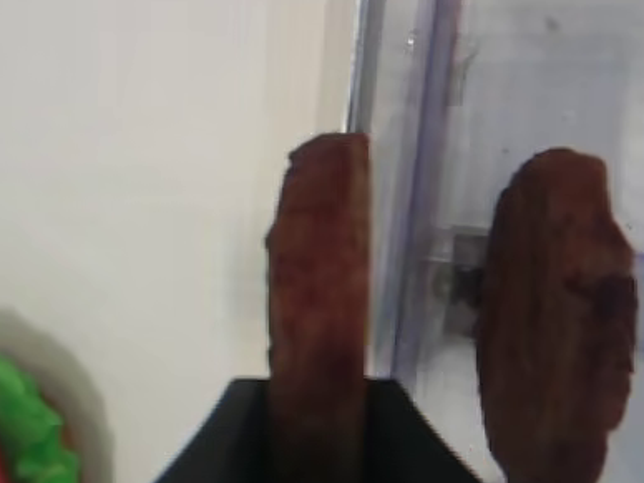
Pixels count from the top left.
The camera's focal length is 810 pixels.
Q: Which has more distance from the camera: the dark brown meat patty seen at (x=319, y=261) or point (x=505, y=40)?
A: point (x=505, y=40)
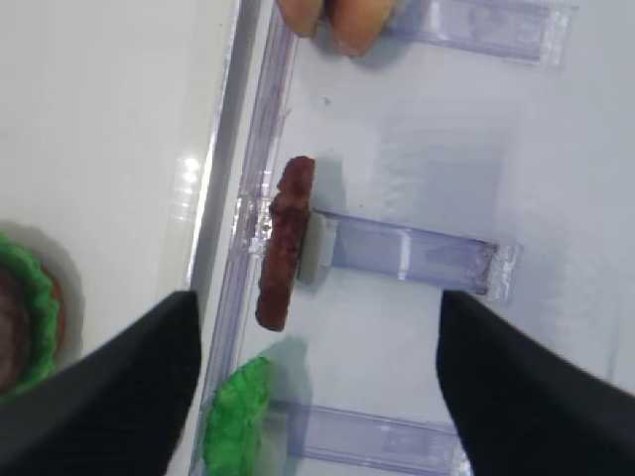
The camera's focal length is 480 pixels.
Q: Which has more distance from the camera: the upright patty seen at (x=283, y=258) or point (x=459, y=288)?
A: point (x=459, y=288)
